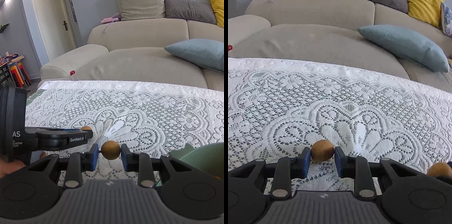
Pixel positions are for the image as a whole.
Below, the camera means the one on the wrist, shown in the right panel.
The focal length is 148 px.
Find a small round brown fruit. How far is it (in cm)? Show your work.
Pixel: (322, 151)
Edge pixels: (321, 139), (323, 161)
Span in the image = sqrt((323 - 321)^2 + (161 - 139)^2) = 22 px
Physical span ≈ 2.4 cm
Depth = focal length * physical span / span in the image = 148 * 2.4 / 22 = 16.1 cm
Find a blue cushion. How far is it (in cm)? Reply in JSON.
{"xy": [406, 44], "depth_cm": 50.3}
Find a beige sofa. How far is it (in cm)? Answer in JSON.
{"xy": [313, 42], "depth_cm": 49.2}
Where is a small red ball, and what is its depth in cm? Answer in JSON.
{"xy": [228, 47], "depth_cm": 47.6}
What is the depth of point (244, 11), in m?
0.962
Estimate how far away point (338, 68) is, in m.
0.362
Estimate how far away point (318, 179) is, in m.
0.153
